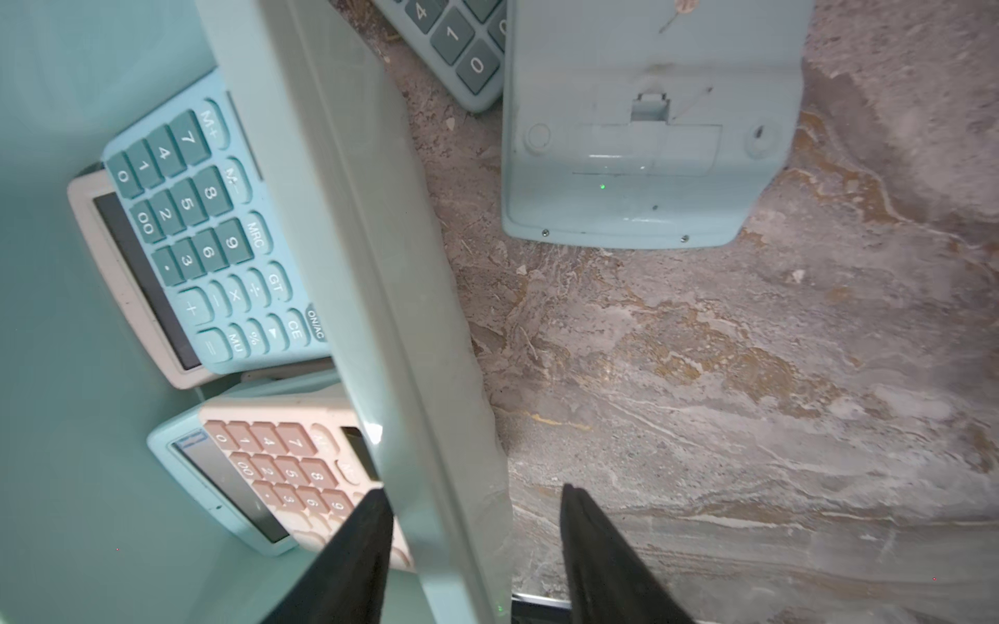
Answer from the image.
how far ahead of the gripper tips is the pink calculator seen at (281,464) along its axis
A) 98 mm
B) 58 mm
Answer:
B)
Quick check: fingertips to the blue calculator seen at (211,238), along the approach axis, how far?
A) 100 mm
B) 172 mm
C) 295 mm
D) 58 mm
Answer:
A)
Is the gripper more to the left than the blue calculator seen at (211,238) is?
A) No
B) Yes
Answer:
A)
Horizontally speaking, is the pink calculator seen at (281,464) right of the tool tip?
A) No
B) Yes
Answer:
A)
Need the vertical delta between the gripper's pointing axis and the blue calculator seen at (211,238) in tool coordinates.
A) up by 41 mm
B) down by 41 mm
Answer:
A)
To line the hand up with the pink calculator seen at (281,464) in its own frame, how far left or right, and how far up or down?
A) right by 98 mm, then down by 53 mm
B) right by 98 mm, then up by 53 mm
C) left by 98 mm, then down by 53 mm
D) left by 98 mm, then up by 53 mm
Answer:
C)
